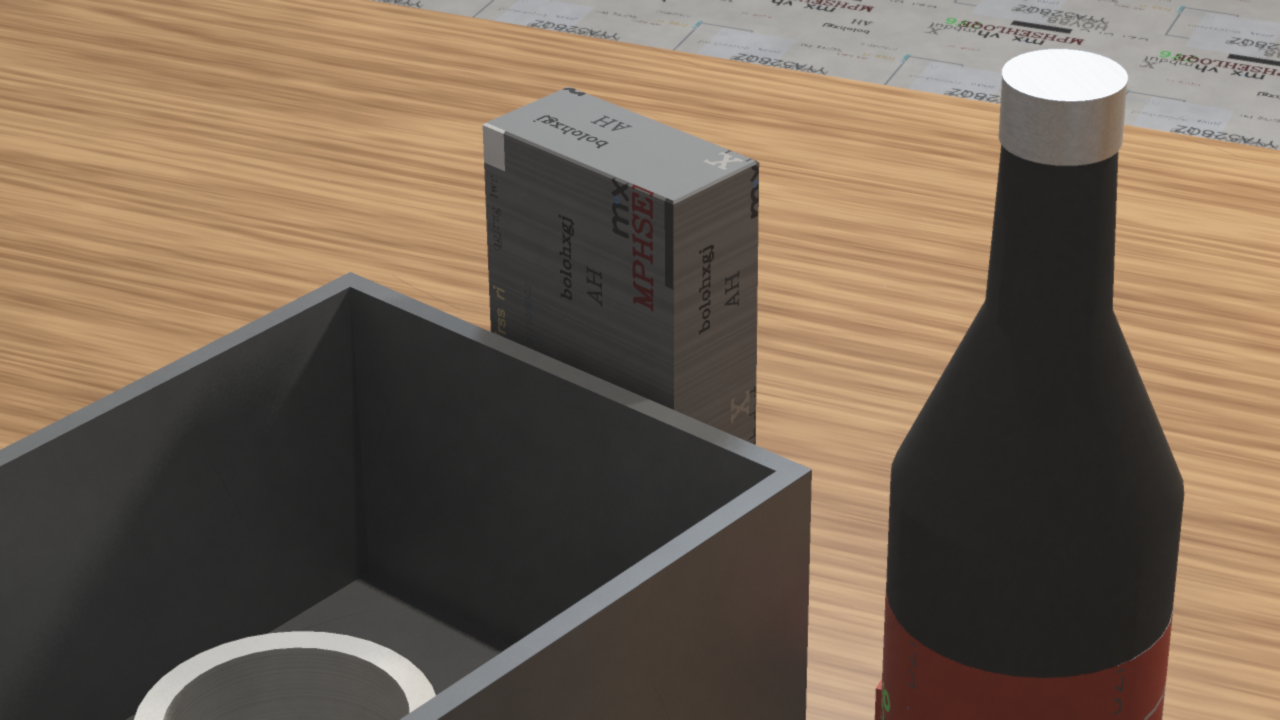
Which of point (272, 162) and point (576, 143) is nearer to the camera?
point (576, 143)

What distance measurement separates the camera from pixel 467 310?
122.6cm

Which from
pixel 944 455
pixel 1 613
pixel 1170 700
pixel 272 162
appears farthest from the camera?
pixel 272 162

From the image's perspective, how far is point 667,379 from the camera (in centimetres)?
92.9

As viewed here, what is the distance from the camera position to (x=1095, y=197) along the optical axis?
27.75 inches

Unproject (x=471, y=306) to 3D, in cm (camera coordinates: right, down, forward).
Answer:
(-7.1, -2.3, 122.9)

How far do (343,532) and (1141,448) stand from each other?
380mm

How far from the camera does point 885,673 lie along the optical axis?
785mm

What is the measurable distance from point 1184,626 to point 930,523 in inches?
12.25

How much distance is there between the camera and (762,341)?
3.940 ft

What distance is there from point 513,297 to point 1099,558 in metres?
0.296

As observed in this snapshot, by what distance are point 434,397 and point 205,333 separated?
0.252m

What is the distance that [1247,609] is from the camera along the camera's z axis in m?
1.031

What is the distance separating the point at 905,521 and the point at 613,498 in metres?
0.210

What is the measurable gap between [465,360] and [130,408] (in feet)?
0.368

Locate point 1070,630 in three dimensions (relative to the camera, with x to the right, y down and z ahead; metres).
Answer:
(0.109, 0.068, 0.738)

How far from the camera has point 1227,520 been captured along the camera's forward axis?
42.57 inches

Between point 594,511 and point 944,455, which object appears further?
point 594,511

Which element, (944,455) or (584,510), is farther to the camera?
(584,510)

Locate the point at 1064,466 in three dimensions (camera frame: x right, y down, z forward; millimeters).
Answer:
(105, 26, 724)

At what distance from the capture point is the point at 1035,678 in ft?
2.444

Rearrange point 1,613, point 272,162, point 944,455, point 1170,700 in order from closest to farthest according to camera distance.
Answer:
1. point 944,455
2. point 1,613
3. point 1170,700
4. point 272,162

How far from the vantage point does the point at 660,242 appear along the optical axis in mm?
907
